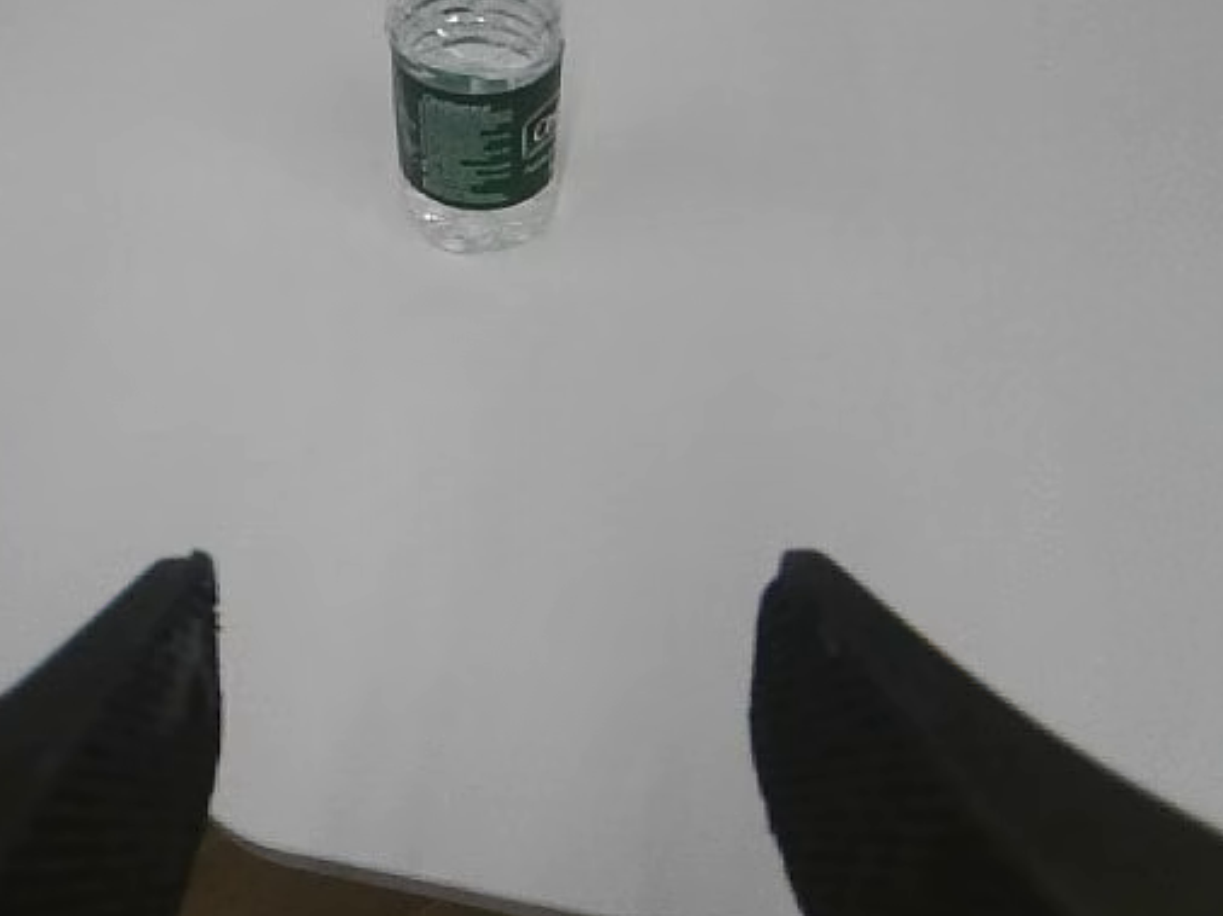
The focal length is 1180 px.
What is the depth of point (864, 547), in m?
0.379
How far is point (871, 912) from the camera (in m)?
0.089
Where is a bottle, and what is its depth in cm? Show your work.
Pixel: (474, 35)
Edges: (387, 29), (564, 29)
Span in pixels = 564 - 387 = 177 px
Real span ~ 5.8 cm
Distance = focal length * real span / span in pixels = 1180 * 5.8 / 177 = 38.7 cm
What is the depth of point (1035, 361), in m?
0.422
